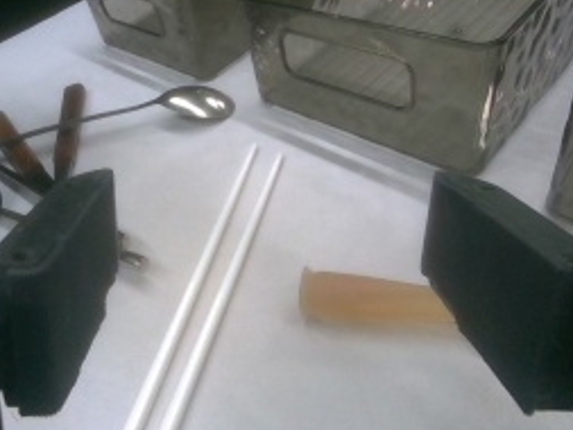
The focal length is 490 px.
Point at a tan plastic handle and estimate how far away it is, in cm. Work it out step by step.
Position in the image: (340, 297)
Edge pixels: (375, 322), (379, 279)
Size in the image = √((379 - 375)² + (322 - 279)²) = 43 px
Physical size ≈ 1.7 cm
Distance = focal length × physical size / size in the image = 490 × 1.7 / 43 = 19.4 cm
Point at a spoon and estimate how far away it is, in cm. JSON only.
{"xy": [198, 102], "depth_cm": 34.3}
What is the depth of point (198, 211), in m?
0.273
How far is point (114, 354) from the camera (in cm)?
21.7
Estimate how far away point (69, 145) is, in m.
0.340
